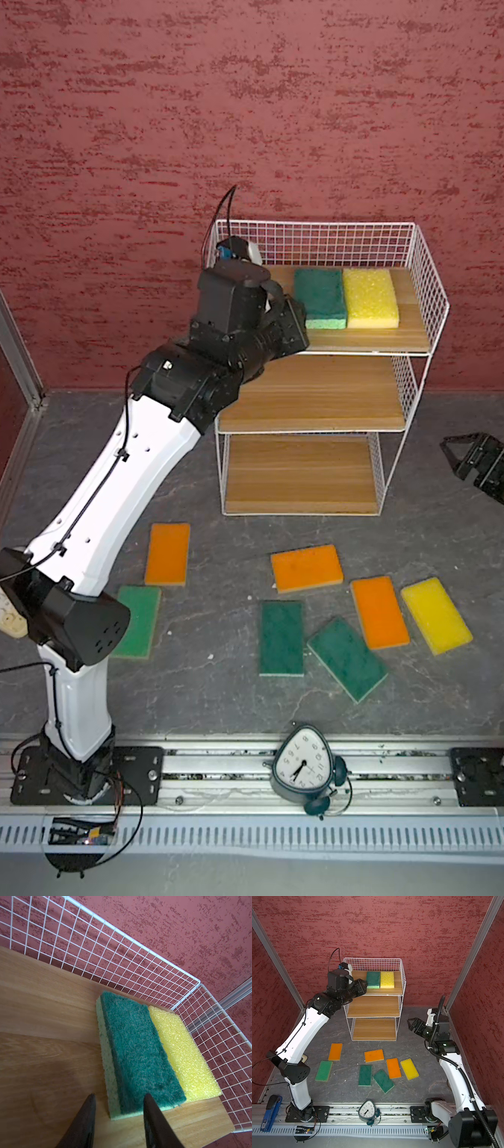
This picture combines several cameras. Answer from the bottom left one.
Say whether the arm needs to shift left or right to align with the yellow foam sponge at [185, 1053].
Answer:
right
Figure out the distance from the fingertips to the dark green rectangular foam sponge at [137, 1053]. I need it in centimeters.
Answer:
4.7
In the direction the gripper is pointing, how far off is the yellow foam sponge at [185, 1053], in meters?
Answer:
0.077
